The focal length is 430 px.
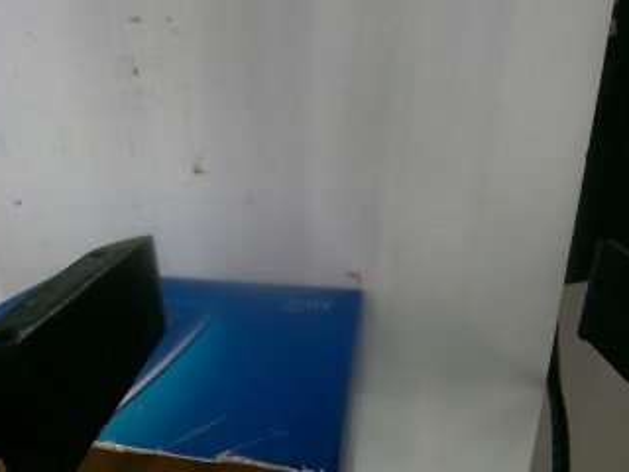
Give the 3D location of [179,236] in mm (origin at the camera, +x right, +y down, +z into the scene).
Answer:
(-101, 1, 325)

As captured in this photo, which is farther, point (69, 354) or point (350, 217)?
point (350, 217)

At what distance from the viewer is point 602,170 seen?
35.9cm

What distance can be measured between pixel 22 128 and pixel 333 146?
230mm

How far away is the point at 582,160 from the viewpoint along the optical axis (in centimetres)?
26.0

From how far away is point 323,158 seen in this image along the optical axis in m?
0.287

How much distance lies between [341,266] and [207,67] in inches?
6.38

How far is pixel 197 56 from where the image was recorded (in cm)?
27.9

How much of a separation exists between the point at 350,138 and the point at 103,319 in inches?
9.02

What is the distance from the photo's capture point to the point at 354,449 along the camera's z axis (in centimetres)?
36.5

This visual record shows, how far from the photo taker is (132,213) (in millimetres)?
326

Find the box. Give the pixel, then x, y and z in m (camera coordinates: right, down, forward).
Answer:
(246,374), at (-0.035, 0.072, 0.223)

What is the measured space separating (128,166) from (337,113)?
0.156 metres

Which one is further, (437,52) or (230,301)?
(230,301)

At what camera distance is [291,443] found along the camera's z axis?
0.593 feet

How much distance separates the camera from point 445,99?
262 millimetres

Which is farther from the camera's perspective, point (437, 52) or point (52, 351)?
point (437, 52)

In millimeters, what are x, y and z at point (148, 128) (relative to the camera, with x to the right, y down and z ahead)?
(-116, -75, 301)
